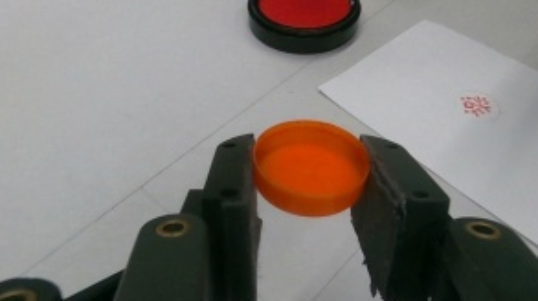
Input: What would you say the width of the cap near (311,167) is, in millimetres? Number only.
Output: 25
